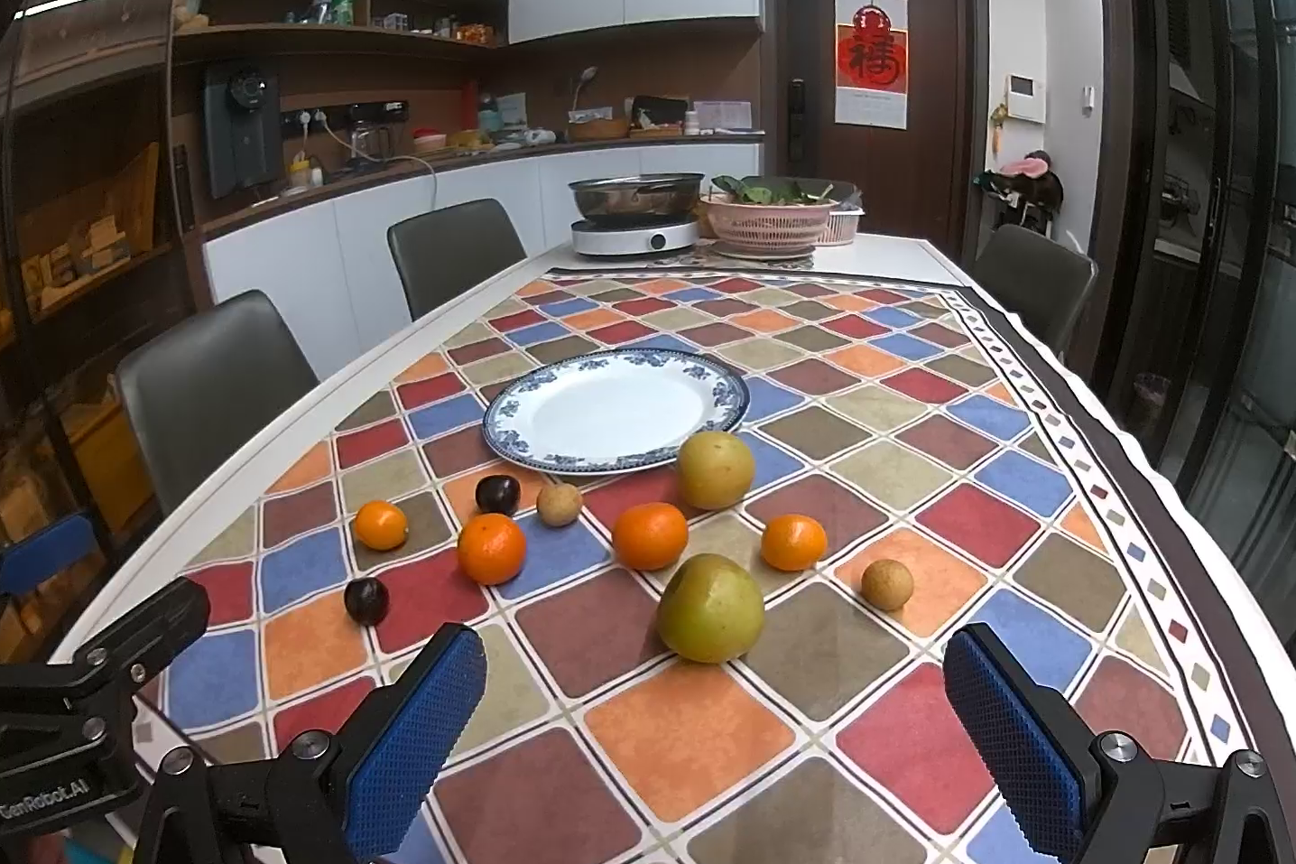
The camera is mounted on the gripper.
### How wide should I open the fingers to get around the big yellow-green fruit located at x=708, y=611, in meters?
0.05

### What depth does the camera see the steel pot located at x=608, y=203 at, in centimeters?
93

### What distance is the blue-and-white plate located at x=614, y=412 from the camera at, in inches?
18

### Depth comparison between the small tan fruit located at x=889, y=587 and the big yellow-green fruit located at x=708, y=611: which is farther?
small tan fruit

